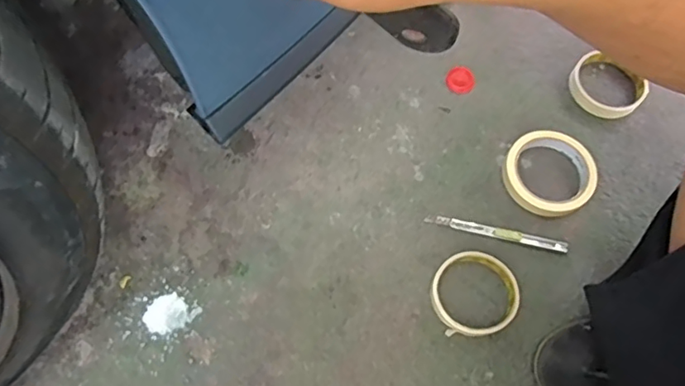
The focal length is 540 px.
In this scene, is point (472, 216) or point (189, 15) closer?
point (189, 15)

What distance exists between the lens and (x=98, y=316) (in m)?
0.553

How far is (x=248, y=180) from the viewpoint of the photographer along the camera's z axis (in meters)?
0.615

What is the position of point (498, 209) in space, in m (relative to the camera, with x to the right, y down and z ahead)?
(0.172, 0.018, 0.605)

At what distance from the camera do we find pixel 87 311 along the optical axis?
0.554 metres

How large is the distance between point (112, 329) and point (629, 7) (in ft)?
1.728

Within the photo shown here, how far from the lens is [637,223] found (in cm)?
61.0

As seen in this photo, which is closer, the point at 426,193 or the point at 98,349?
the point at 98,349

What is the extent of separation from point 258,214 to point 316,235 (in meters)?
0.069

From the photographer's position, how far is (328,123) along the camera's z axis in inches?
25.51

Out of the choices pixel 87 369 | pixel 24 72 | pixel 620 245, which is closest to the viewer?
pixel 24 72

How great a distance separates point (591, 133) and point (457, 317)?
0.273 meters

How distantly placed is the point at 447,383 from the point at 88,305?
1.231 ft

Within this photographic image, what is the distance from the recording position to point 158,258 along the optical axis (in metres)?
0.578

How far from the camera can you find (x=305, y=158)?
2.062 feet

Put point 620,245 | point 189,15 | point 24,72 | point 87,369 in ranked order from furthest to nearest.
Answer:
point 620,245 > point 87,369 > point 189,15 > point 24,72

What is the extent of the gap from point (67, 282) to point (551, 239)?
1.549 ft

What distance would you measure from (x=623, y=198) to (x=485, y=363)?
0.819ft

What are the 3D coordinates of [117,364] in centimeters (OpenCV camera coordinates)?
(-22.4, 17.0, 53.6)

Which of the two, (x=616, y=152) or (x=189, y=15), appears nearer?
(x=189, y=15)

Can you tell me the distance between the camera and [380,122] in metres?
0.653

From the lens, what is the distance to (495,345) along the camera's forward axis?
55.6 cm

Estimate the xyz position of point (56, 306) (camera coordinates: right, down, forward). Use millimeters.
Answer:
(-216, 86, 406)
